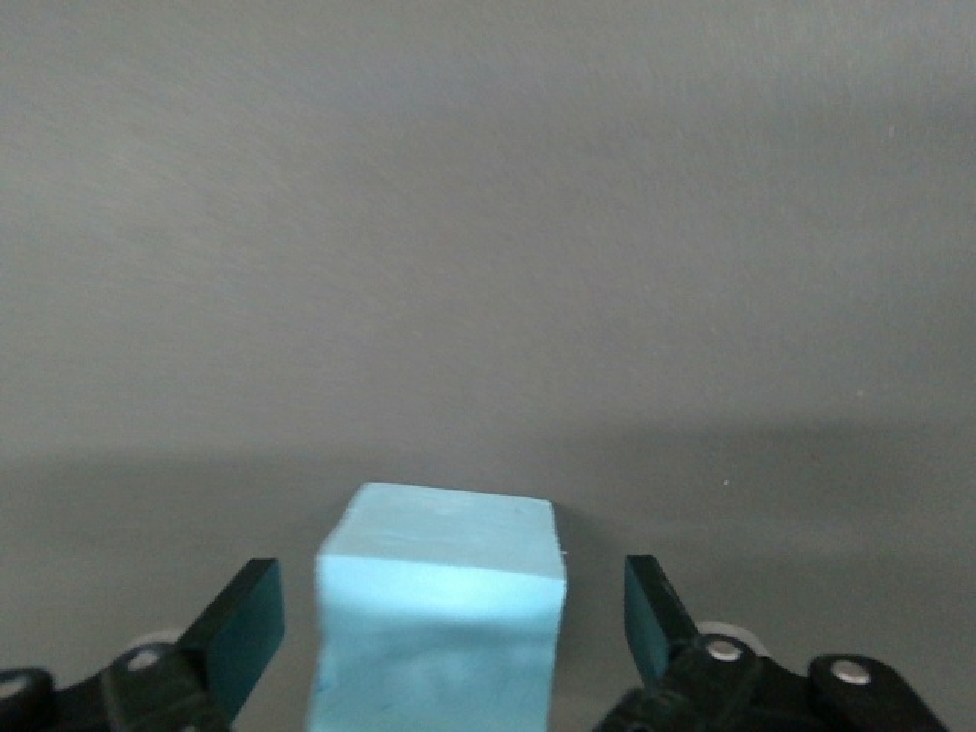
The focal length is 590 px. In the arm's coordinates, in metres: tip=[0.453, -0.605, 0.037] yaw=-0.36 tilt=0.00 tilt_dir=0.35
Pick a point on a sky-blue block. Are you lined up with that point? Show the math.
Sky-blue block: at (439, 612)
Going straight down, the gripper lands at: (455, 596)
Error right in the picture: about -0.003 m
Error up in the picture: about 0.004 m
Picture right, in the arm's axes = (cos(yaw), sin(yaw)) = (cos(-0.36), sin(-0.36)) = (0.936, -0.352)
Picture up, in the arm's axes = (-sin(yaw), cos(yaw)) = (0.352, 0.936)
Move = error right * picture right + error up * picture up = -0.003 * (0.936, -0.352) + 0.004 * (0.352, 0.936) = (-0.001, 0.005) m
Target = tip + move = (0.453, -0.605) + (-0.001, 0.005) = (0.452, -0.600) m
Distance to move = sqrt((-0.001)^2 + 0.005^2) = 0.005 m
Lined up (within 0.02 m)? 0.005 < 0.02, so yes
